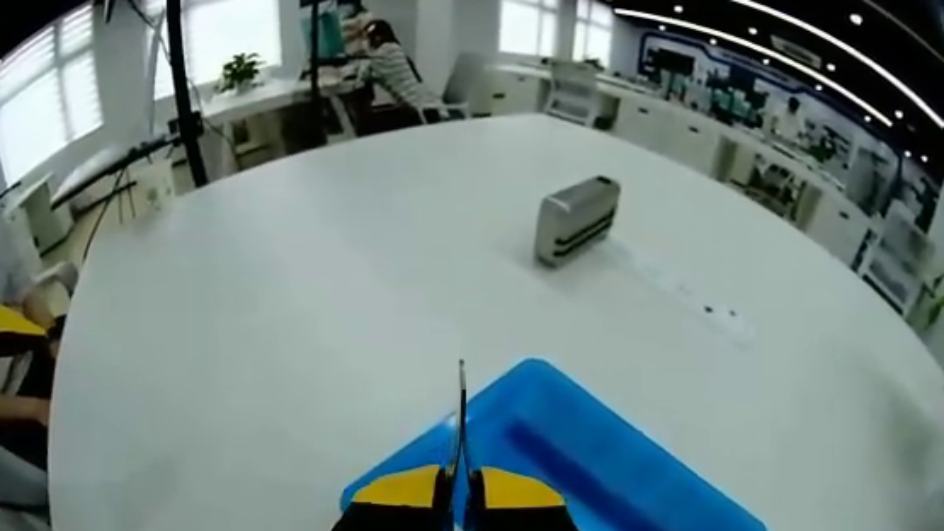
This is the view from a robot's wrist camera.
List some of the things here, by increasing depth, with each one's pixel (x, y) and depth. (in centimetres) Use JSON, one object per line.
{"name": "white power strip", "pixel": [718, 314], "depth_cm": 29.3}
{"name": "silver metal box", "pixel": [574, 218], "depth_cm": 30.8}
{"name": "white cabinet", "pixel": [693, 140], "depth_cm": 182.1}
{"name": "office chair", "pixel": [470, 70], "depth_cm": 196.0}
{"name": "green potted plant", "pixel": [240, 74], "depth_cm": 202.5}
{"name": "white cabinet", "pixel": [638, 121], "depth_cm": 207.6}
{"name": "office chair", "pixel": [575, 96], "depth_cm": 236.2}
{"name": "white cabinet", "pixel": [512, 92], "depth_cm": 284.9}
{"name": "black monitor", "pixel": [669, 60], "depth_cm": 359.0}

